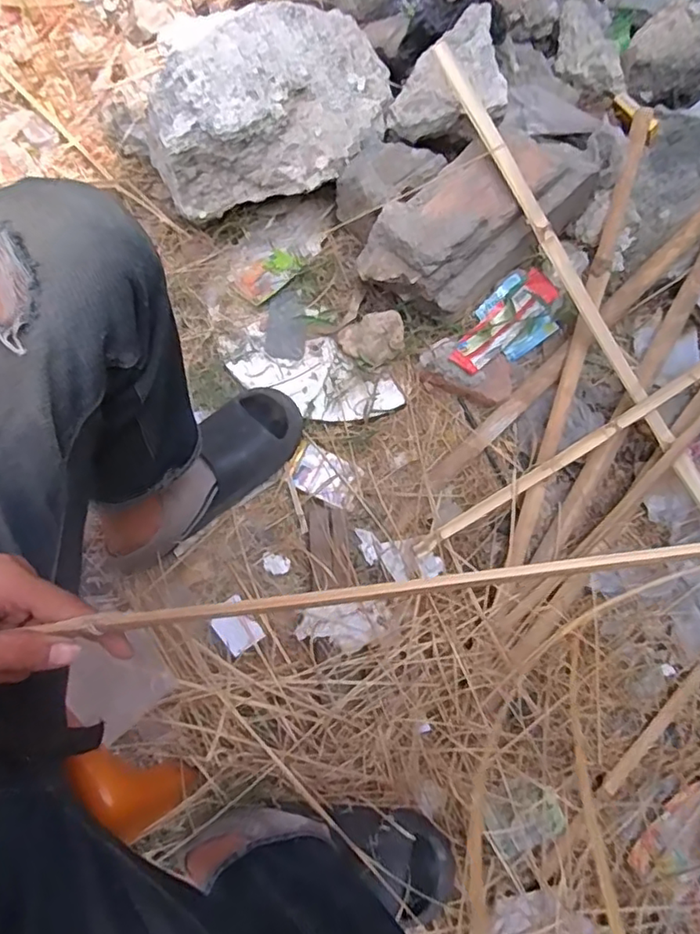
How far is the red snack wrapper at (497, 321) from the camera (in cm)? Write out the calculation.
Opposite edges: (463, 371), (552, 282)
Real size: about 18.9 cm
Apparent size = sqrt((552 - 463)^2 + (371 - 282)^2) = 126 px
Focal length: about 580 px
Distance from the camera = focal length * real size / apparent size = 580 * 18.9 / 126 = 87.0 cm
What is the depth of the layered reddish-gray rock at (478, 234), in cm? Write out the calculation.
Opposite edges: (392, 291), (563, 146)
Real size: about 32.6 cm
Apparent size = sqrt((563 - 392)^2 + (291 - 146)^2) = 224 px
Distance from the camera = focal length * real size / apparent size = 580 * 32.6 / 224 = 84.4 cm
